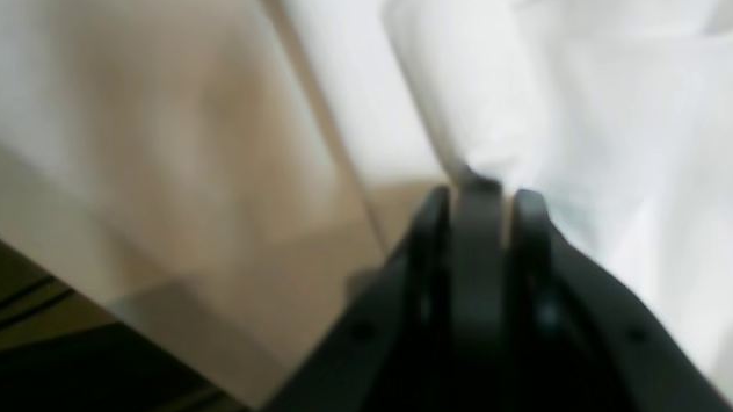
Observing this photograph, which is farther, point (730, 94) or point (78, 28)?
point (78, 28)

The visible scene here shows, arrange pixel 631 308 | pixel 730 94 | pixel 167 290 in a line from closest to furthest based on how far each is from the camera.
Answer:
pixel 631 308
pixel 730 94
pixel 167 290

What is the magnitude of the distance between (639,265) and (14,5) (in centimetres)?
15.8

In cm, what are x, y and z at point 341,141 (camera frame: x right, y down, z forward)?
(-0.4, -1.3, 13.4)

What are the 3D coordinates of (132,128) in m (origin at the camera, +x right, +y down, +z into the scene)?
(-0.053, -0.017, 0.168)

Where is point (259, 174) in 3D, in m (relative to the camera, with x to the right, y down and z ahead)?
(-0.022, -0.006, 0.148)

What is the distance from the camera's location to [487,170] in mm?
119

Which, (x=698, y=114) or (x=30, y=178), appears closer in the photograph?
(x=698, y=114)

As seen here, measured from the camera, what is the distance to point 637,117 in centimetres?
11.6

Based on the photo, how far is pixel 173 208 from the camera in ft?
0.540

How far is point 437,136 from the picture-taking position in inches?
4.99

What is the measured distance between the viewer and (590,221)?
116 millimetres

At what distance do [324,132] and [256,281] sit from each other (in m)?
0.040

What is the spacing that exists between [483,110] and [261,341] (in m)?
0.077

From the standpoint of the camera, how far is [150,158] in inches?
6.56

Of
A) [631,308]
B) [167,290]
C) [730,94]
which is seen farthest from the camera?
[167,290]

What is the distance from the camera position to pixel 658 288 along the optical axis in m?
0.116

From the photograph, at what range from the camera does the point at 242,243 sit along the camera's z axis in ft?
0.509

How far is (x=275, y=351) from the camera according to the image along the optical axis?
0.507 ft

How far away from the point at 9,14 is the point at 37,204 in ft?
0.148

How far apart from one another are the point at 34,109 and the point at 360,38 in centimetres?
9.0

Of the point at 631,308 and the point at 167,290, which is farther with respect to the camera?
the point at 167,290

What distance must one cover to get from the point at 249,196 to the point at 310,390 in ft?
0.278
